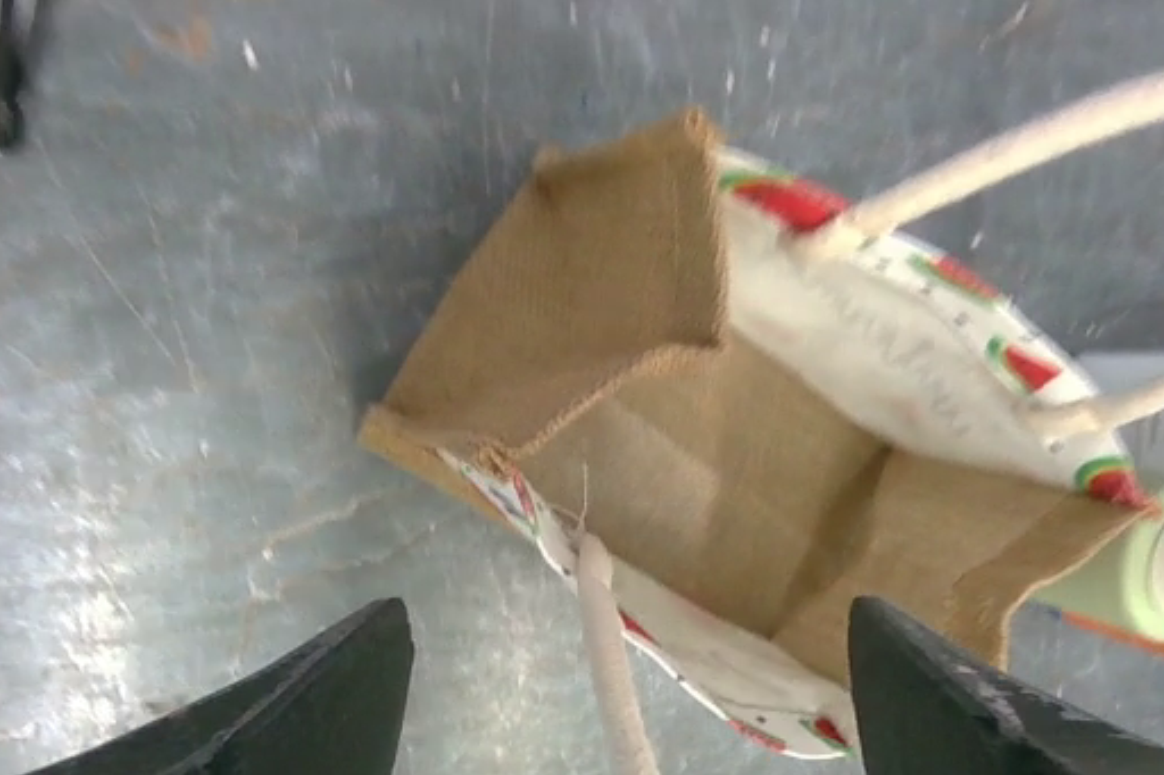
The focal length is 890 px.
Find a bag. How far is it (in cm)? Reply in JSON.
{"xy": [794, 412], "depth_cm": 40.9}
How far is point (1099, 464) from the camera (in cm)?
29.9
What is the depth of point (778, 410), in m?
0.406
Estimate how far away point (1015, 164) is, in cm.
20.6
